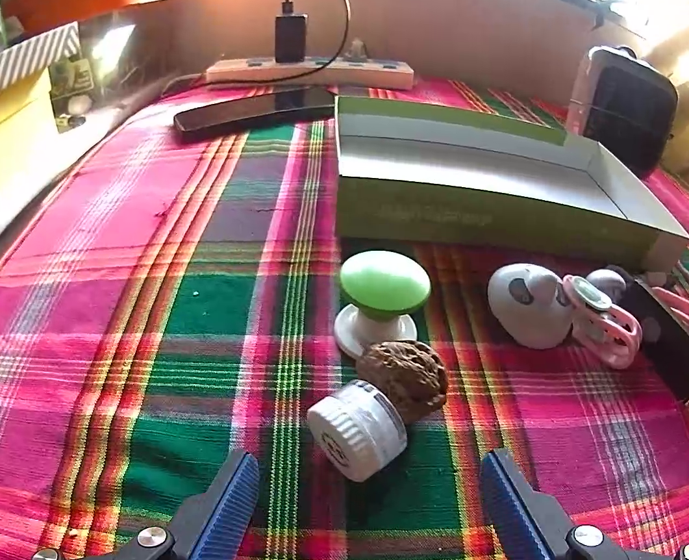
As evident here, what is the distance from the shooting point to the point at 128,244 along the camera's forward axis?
202 mm

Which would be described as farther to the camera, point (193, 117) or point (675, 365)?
point (193, 117)

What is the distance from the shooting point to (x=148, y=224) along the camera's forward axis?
216 millimetres

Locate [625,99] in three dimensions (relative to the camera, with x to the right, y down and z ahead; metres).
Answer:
(0.273, -0.200, 0.303)

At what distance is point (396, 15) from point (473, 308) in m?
0.557

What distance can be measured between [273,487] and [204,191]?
191mm

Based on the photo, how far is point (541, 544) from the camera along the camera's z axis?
6.1cm

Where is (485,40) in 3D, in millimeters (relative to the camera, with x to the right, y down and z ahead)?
(213, -398, 536)

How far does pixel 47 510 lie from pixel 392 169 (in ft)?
0.890

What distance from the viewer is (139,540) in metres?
0.062

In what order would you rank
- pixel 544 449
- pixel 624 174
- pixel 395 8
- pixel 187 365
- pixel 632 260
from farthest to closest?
pixel 395 8, pixel 624 174, pixel 632 260, pixel 187 365, pixel 544 449

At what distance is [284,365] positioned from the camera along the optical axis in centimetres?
14.9

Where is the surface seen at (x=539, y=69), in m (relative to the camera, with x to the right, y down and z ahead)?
(0.313, -0.371, 0.550)

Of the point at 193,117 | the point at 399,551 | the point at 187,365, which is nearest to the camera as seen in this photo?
the point at 399,551

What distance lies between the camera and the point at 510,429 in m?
0.131

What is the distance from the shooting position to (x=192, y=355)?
0.149 meters

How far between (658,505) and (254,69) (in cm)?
53.7

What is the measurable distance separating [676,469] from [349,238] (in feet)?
0.646

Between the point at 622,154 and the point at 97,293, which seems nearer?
the point at 97,293

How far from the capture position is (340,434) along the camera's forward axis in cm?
10.5

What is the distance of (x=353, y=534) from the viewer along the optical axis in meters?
0.102

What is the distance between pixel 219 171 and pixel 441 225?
0.158 meters

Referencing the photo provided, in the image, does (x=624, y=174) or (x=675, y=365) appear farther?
(x=624, y=174)
